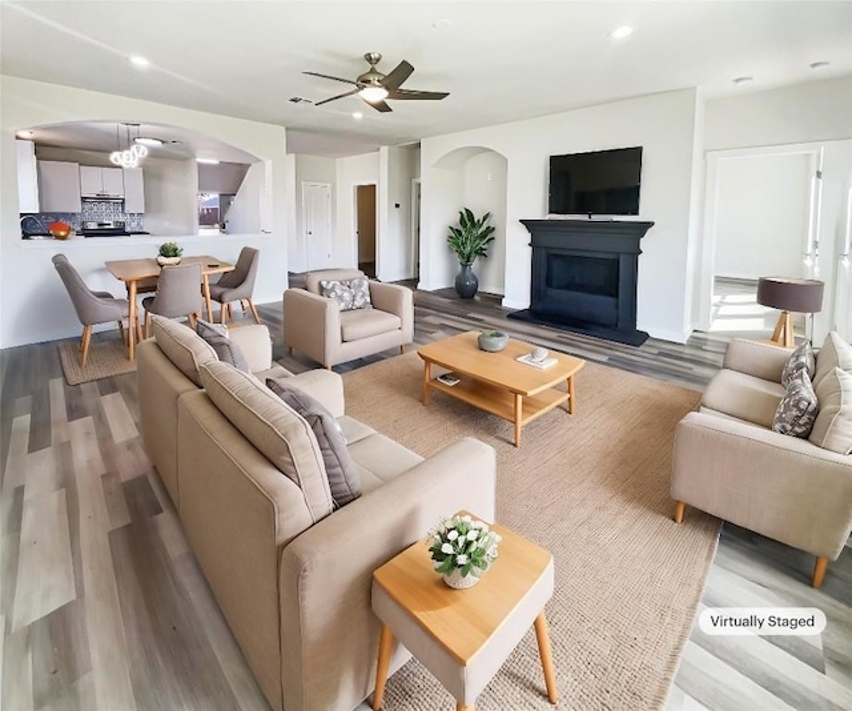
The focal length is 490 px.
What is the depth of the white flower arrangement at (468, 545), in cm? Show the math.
Edge pixels: (428, 542), (499, 542)
True size ≈ 18.1 cm
Size in pixels = 499 − 428 = 71 px
Distance from the camera = focal length × true size ÷ size in pixels = 490 × 18.1 ÷ 71 = 124.9 cm
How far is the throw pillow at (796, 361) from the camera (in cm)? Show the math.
Edge pixels: (810, 342), (783, 387)
True size ≈ 29.1 cm
Size in pixels = √((810 − 783)² + (387 − 342)²) = 52 px
Distance from the camera = focal length × true size ÷ size in pixels = 490 × 29.1 ÷ 52 = 274.2 cm
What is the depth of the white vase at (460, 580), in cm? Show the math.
Edge pixels: (443, 575), (475, 585)
True size ≈ 8.7 cm
Size in pixels = √((475 − 443)² + (585 − 575)²) = 34 px
Distance from the camera = focal length × true size ÷ size in pixels = 490 × 8.7 ÷ 34 = 125.4 cm
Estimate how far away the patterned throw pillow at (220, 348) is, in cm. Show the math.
Edge pixels: (201, 319), (246, 372)
True size ≈ 33.4 cm
Size in pixels = √((246 − 201)² + (372 − 319)²) = 70 px
Distance from the camera = focal length × true size ÷ size in pixels = 490 × 33.4 ÷ 70 = 233.8 cm
